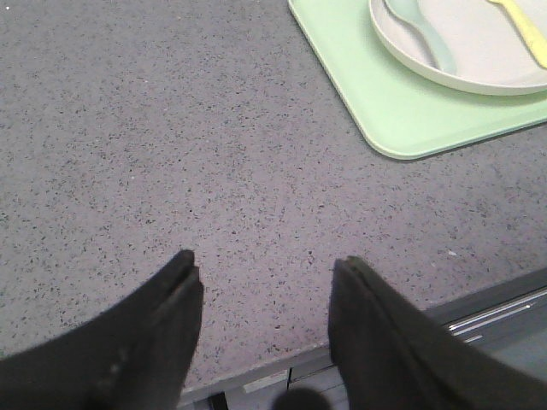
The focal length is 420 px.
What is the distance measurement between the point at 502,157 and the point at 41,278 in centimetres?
37.7

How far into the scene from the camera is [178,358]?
9.7cm

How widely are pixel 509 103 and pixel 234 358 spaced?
32.9 centimetres

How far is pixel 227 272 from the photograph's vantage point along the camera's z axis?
0.999 ft

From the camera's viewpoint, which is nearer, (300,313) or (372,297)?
(372,297)

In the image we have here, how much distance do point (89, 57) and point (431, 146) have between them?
34.7 centimetres

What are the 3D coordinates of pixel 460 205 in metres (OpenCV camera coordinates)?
(0.148, 0.015, 0.335)

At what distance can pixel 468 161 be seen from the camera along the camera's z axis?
1.178 feet

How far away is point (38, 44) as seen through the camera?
0.447 meters

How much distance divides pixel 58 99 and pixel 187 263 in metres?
0.362

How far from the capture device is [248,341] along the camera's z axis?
0.912ft

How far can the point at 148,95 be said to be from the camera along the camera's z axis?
1.327 feet

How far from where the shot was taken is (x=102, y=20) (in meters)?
0.468

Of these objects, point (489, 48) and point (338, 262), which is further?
point (489, 48)

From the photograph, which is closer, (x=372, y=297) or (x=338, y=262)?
(x=372, y=297)

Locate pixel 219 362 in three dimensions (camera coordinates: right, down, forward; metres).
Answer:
(-0.035, 0.113, 0.271)

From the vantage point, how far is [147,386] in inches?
3.10
